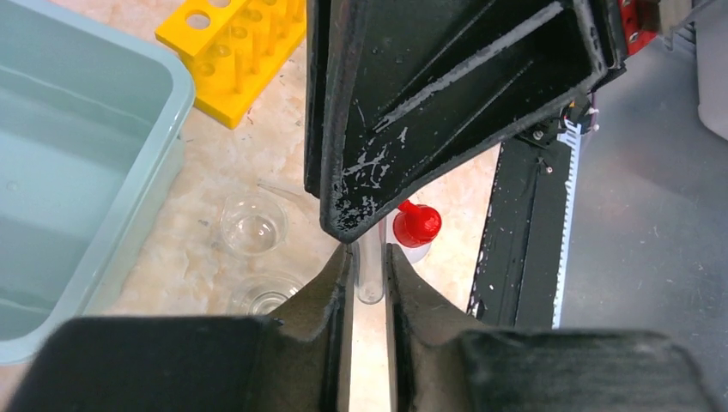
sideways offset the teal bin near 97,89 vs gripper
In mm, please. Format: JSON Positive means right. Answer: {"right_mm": -233}
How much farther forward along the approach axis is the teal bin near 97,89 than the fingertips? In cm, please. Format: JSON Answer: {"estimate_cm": 19.6}
